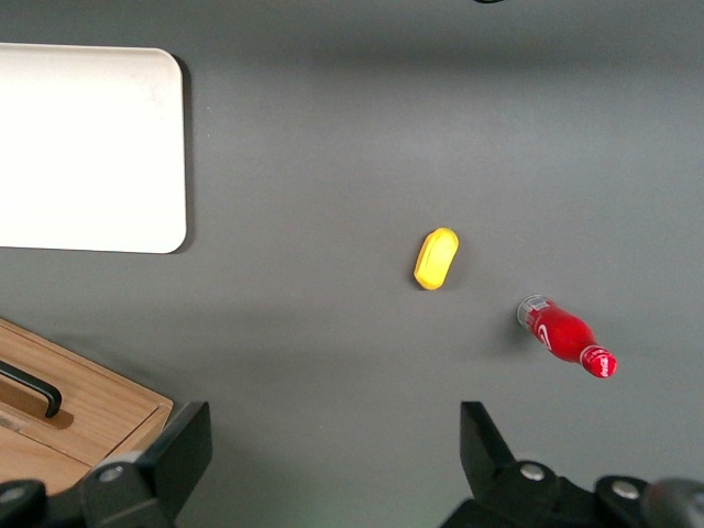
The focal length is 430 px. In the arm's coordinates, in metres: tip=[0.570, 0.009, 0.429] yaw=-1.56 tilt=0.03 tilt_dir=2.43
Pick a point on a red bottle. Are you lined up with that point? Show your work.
Red bottle: pixel (565, 334)
Spot straight below the gripper: (357, 256)
Error right in the image ≈ 0.231 m
Error up in the image ≈ -0.075 m
Image right, in the arm's axes = (cos(yaw), sin(yaw)) = (cos(-1.56), sin(-1.56)) = (0.011, -1.000)
Image up, in the arm's axes = (-sin(yaw), cos(yaw)) = (1.000, 0.011)
Move = error right × image right + error up × image up = 0.231 × (0.011, -1.000) + (-0.075) × (1.000, 0.011) = (-0.072, -0.232) m
New position = tip + move = (0.570, 0.009) + (-0.072, -0.232) = (0.498, -0.223) m
Length of the move = √((-0.072)² + (-0.232)²) = 0.243 m
Lined up (within 0.02 m)? 0.243 ≥ 0.02, so no
